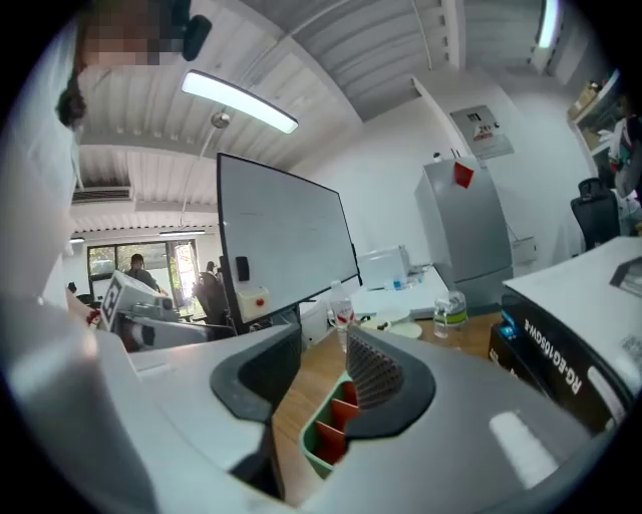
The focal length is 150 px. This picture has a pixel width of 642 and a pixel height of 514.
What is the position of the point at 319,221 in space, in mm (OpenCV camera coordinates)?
(-25, -276, 1229)

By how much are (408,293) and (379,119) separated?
88.17 inches

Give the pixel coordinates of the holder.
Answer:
[324, 435]

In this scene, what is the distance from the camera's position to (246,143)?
1957 mm

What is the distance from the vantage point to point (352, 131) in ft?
6.06

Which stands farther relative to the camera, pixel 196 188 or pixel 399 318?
pixel 196 188

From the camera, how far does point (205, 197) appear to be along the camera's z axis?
3103 mm

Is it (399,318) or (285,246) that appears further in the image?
(285,246)

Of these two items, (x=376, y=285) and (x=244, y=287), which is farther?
(x=376, y=285)

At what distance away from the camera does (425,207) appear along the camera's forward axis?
114.9 centimetres

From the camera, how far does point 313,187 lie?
1.28 meters

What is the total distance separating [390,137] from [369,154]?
13.97 inches

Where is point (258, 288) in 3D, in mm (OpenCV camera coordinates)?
(-300, 158, 667)

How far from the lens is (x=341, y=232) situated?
146.8 centimetres

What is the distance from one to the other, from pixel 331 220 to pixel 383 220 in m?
0.74

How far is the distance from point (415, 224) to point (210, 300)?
2213 mm

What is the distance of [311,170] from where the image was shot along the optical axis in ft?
7.78

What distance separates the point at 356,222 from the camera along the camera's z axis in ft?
6.36
